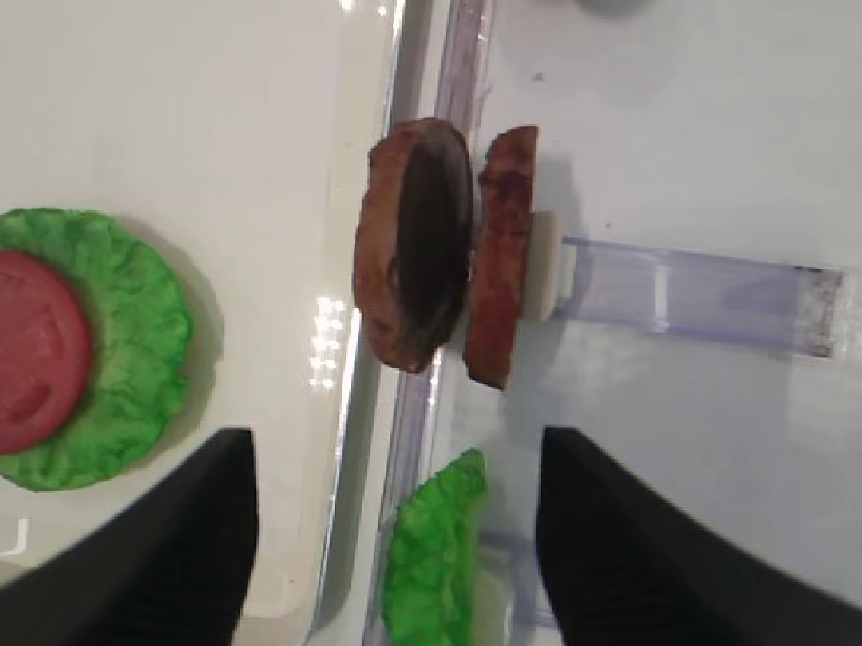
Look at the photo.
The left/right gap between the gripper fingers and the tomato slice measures 15.8 centimetres left.
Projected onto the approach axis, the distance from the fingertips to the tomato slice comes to 16.8 centimetres.
